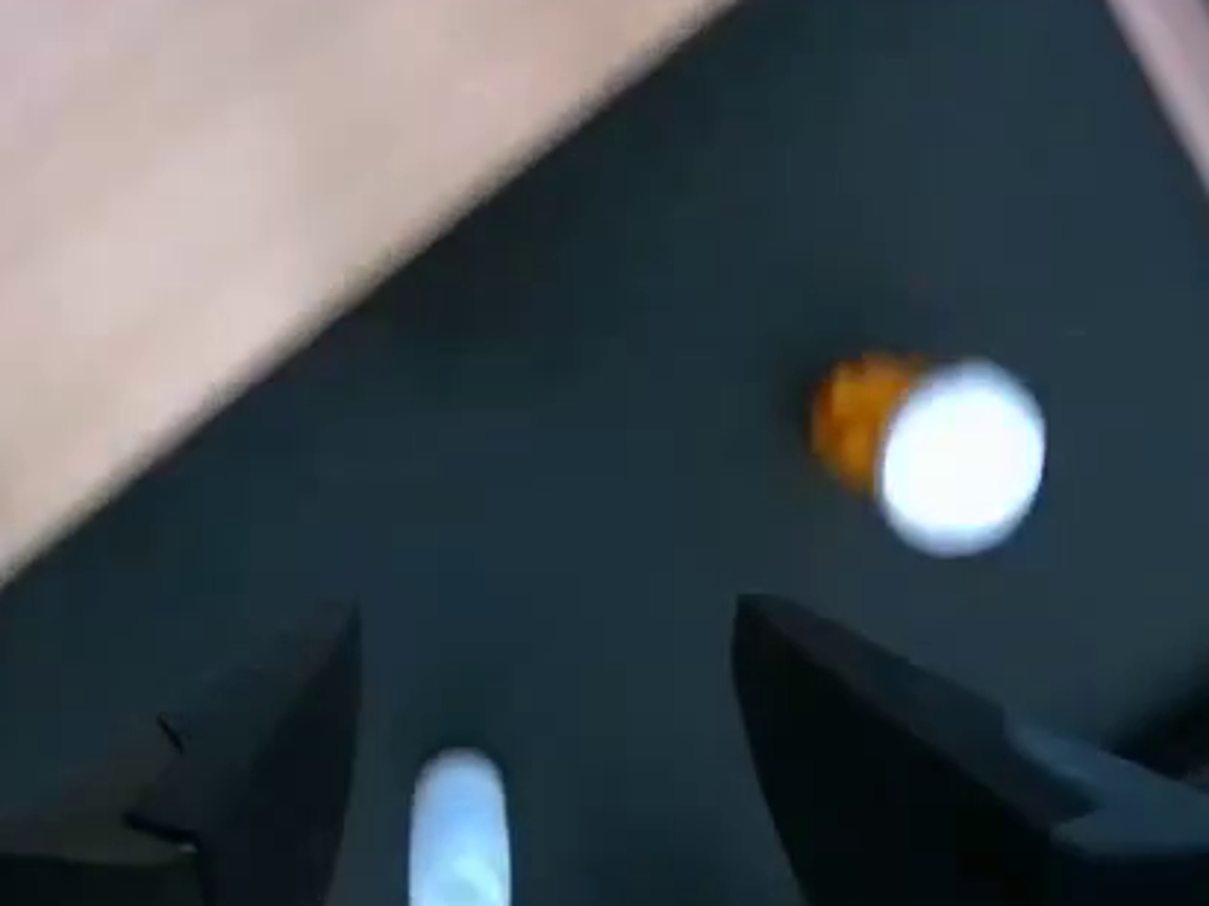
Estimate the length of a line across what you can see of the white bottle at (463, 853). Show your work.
Real span ≈ 3.2 cm
Endpoints: (410, 853), (510, 853)
Span in the image = 510 - 410 = 100 px
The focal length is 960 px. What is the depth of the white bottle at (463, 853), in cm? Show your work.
Distance = focal length × real span / span in the image = 960 × 3.2 / 100 = 30.7 cm
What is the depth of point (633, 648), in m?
0.341
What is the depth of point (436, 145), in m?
0.255
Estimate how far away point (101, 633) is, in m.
0.335
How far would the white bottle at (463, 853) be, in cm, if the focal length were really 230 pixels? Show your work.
Distance = focal length × real span / span in the image = 230 × 3.2 / 100 = 7.4 cm
